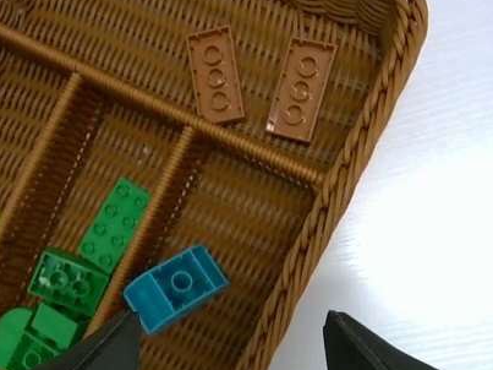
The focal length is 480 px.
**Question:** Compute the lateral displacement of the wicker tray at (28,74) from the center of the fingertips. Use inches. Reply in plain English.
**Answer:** Laterally, the wicker tray at (28,74) lies away from the gripper tips by 6.1 in to the left.

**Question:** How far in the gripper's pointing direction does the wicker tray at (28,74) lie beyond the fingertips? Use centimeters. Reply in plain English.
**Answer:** In the pointing direction, the distance still to close between the jaws and the wicker tray at (28,74) is 26.0 cm.

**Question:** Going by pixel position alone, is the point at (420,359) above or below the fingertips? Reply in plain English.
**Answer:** In the photo, the point at (420,359) is below the fingertips.

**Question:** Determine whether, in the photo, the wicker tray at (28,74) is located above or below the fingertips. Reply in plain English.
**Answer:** In the photo, the wicker tray at (28,74) is above the fingertips.

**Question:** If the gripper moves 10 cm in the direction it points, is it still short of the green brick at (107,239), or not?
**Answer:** Yes

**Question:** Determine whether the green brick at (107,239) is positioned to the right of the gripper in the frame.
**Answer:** No

